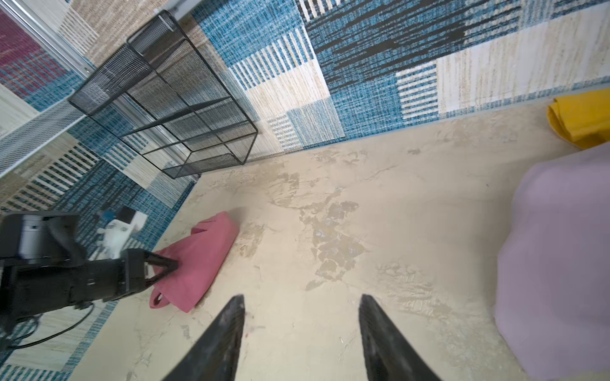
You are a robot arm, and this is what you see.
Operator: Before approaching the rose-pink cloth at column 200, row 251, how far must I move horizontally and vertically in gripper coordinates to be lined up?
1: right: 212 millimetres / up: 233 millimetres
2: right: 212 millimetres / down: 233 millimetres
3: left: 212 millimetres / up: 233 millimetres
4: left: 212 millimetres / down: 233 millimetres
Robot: 4: left: 212 millimetres / down: 233 millimetres
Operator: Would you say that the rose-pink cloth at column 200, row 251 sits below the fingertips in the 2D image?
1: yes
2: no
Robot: 2: no
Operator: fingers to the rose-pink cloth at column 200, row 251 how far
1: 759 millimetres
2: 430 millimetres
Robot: 2: 430 millimetres
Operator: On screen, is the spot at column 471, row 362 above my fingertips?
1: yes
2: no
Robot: 2: no
